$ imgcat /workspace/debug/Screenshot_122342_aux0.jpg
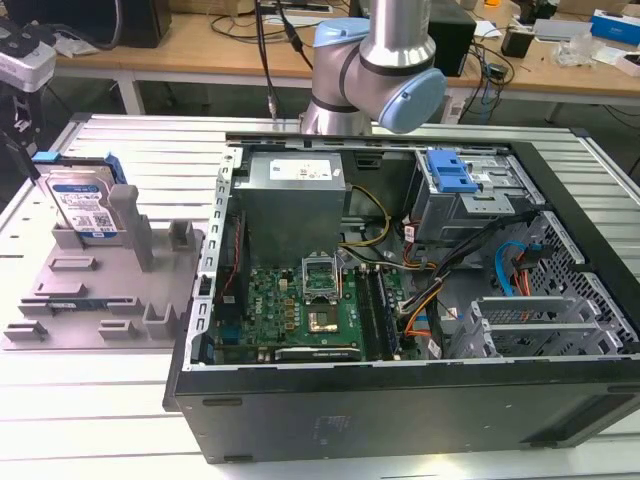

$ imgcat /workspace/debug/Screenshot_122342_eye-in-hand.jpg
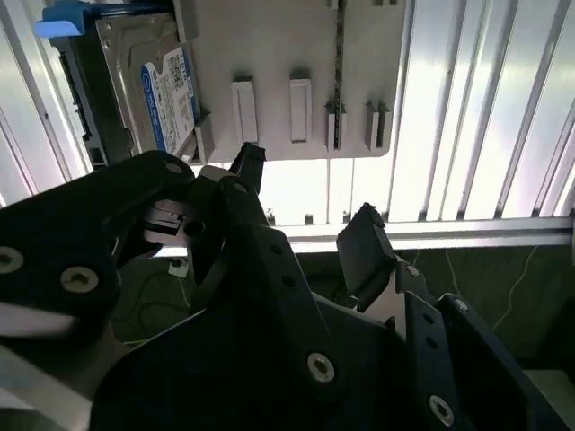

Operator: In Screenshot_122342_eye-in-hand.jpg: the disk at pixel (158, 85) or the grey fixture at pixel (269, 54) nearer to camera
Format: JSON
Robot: {"answer": "disk"}
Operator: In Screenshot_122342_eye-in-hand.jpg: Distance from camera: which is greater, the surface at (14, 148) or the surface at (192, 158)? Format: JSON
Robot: {"answer": "surface at (14, 148)"}
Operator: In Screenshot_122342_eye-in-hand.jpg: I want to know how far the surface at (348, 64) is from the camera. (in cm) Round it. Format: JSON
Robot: {"answer_cm": 29}
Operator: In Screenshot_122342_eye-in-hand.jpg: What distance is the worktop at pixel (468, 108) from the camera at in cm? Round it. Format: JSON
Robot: {"answer_cm": 32}
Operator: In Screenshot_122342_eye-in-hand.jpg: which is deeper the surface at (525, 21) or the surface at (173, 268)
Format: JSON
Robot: {"answer": "surface at (173, 268)"}
